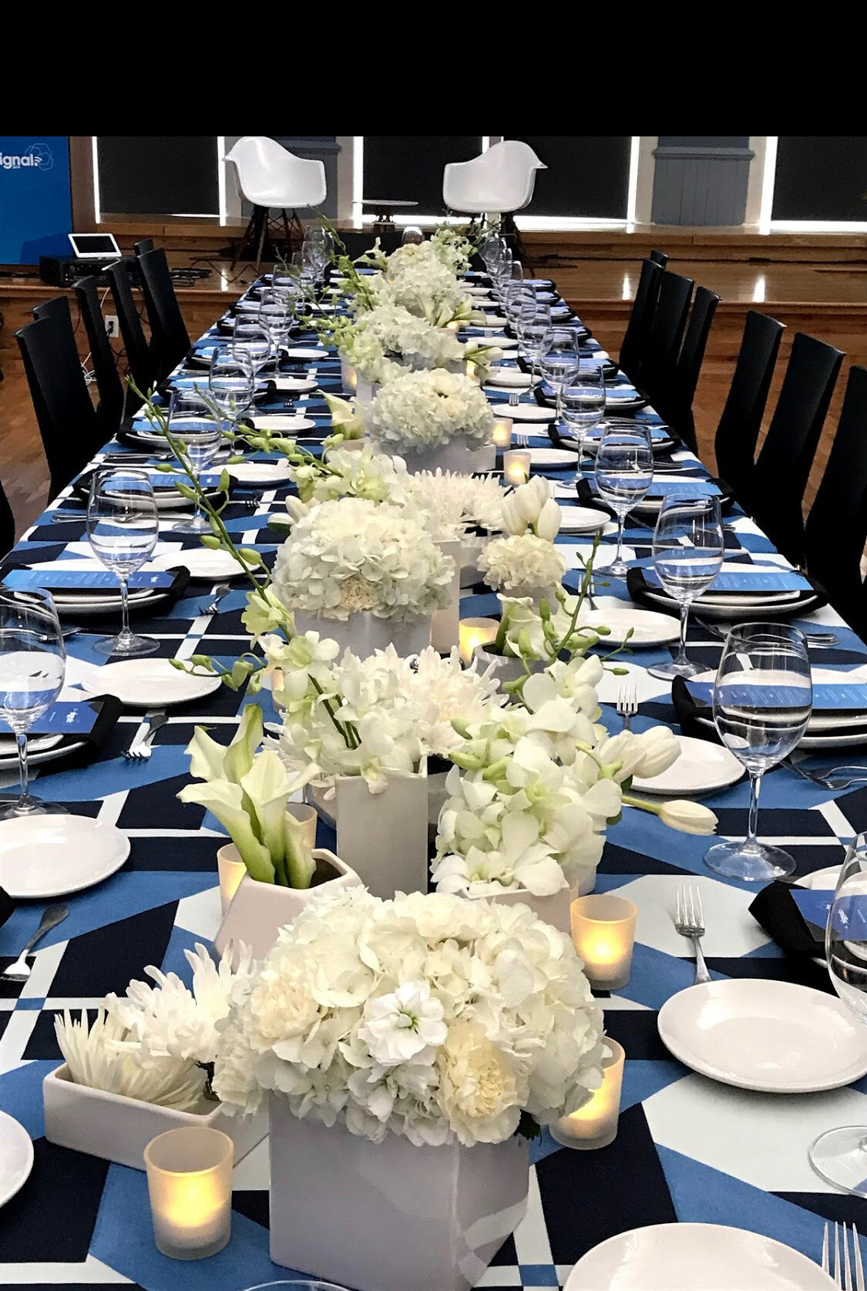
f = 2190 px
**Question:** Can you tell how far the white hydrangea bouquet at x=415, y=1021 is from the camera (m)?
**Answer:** 1.259 meters.

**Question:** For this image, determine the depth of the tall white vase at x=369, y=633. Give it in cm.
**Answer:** 210.7 centimeters.

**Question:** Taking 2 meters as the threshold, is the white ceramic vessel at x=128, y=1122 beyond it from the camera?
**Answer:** No.

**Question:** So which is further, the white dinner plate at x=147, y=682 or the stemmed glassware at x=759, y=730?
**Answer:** The white dinner plate.

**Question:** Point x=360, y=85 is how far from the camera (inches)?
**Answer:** 28.7 inches.

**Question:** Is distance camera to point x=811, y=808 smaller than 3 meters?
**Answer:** Yes.

